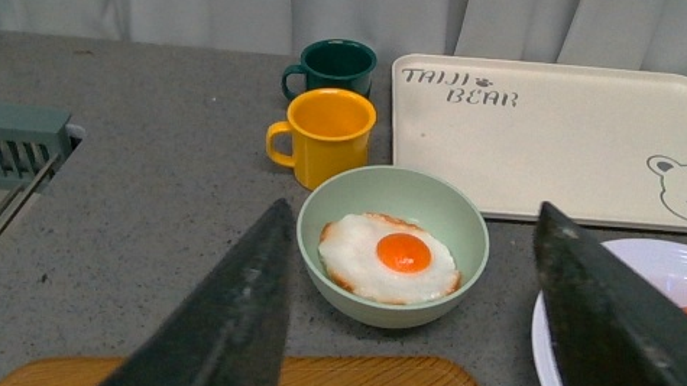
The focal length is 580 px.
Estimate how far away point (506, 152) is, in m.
0.583
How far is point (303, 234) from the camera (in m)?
0.404
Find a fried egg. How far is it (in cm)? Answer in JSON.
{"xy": [381, 258], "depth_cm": 42.4}
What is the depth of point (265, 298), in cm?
7.9
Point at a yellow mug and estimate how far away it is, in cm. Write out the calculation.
Pixel: (330, 123)
Opposite edges: (294, 173), (359, 95)
Apparent size = √((359 - 294)² + (173 - 95)²) = 102 px
Real size ≈ 9.2 cm
Depth = focal length · real size / apparent size = 580 · 9.2 / 102 = 52.3 cm
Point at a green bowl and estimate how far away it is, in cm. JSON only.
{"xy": [420, 198], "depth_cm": 46.1}
